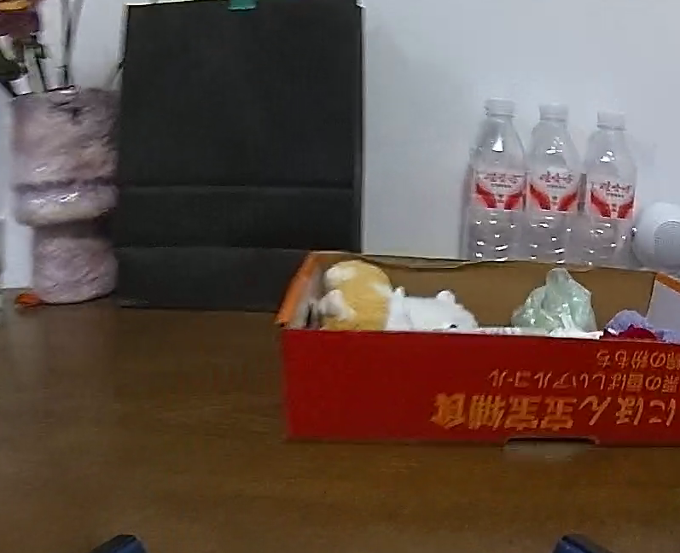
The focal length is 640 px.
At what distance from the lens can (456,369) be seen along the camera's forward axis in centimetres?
34.6

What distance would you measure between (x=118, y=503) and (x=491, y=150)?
52.5cm

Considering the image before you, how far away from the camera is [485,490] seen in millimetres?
312

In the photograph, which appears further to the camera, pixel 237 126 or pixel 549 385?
pixel 237 126

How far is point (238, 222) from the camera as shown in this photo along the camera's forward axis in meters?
0.63

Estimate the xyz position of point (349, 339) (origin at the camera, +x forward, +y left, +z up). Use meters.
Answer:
(0.344, -0.005, -0.034)

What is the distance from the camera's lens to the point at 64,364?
48.8cm

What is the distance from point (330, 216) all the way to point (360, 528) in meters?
0.38

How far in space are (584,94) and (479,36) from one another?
0.14m

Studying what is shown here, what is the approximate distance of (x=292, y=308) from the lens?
385 millimetres

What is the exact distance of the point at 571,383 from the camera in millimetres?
346

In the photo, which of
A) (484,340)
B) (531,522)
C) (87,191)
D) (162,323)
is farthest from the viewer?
(87,191)

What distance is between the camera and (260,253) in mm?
635

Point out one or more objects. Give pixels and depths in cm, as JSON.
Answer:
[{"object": "red cardboard box", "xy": [525, 392], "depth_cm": 34.9}, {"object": "white plush", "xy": [432, 311], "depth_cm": 48.1}, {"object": "orange-and-white plush toy", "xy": [363, 294], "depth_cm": 48.0}, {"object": "black paper bag", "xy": [240, 154], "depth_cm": 62.0}]

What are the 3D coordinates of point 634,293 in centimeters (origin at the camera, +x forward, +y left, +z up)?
(55.7, -27.7, -0.9)

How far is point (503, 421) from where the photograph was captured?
35.5 cm

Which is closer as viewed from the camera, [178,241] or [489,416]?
[489,416]

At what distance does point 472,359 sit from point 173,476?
6.92 inches
